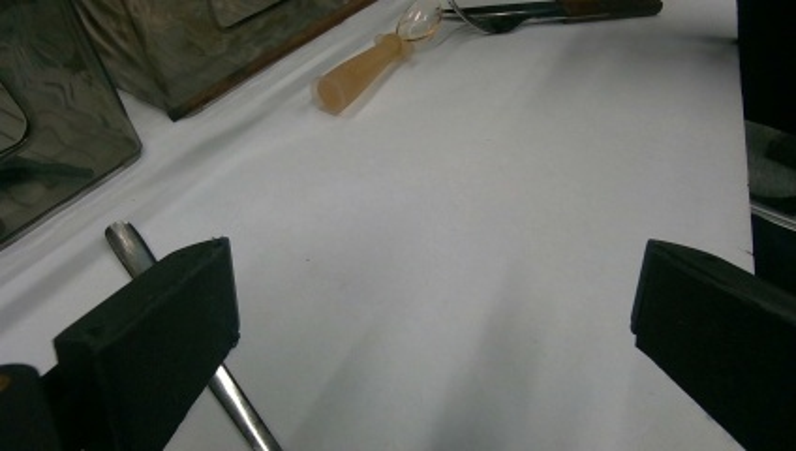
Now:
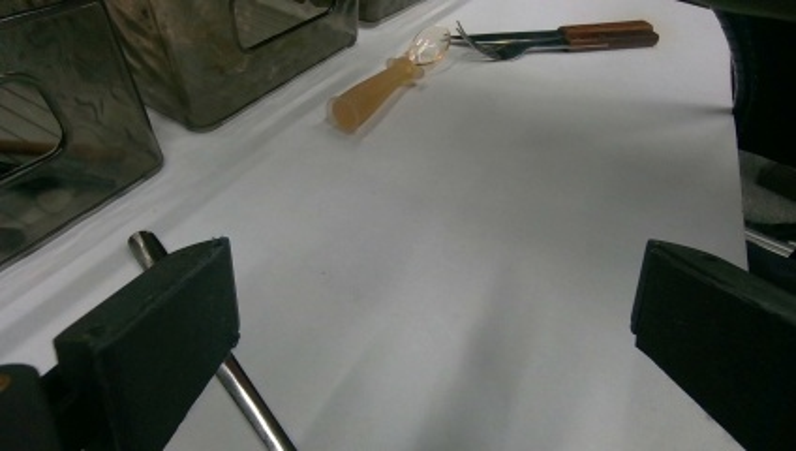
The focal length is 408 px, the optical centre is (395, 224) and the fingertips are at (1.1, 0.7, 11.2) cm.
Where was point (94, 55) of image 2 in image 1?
[60, 37]
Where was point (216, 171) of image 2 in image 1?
[199, 158]
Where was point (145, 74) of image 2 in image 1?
[118, 57]
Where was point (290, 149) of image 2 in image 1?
[274, 133]
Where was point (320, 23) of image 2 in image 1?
out of view
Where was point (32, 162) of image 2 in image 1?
out of view
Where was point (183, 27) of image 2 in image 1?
[154, 6]
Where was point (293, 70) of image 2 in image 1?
[277, 50]
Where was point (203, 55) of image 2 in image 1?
[179, 36]
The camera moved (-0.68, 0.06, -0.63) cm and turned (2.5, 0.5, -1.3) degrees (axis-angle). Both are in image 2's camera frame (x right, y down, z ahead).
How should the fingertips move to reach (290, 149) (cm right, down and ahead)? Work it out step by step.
Match in image 1: (274, 133)
Lens distortion: small
With the camera's turn undone = (274, 133) rotated by (-2.5, -0.5, 1.3) degrees = (273, 149)
Shift in x = 273 - 290 = -17 px
Pixels from centre = 273 - 395 = -122 px
Depth = (focal length * move right - pixels from centre * move ahead) / shift = (408 * (-0.68) - (-122) * (-0.63)) / (-17) = (-277.44 - 76.86) / (-17) = -354.3 / (-17) = 20.8 cm
Right of the camera = (x - centre x) * depth / focal length = (290 - 395) * 20.8 / 408 = -5.4 cm
Down from the camera = (y - centre y) * depth / focal length = (149 - 224) * 20.8 / 408 = -3.8 cm
Offset = (right, down, depth) - fingertips = (-5.4, -3.8, 20.8) - (1.1, 0.7, 11.2) = (-6.5, -4.5, 9.6) cm
Between the fingers? no
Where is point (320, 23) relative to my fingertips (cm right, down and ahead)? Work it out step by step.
Match in image 1: out of view, so can't triangulate
Depth ~ 25.1 cm
Right of the camera ~ -4.7 cm
Down from the camera ~ -12.5 cm
Offset = (right, down, depth) - fingertips = (-4.7, -12.5, 25.1) - (1.1, 0.7, 11.2) = (-5.8, -13.2, 13.9) cm
Between the fingers? no
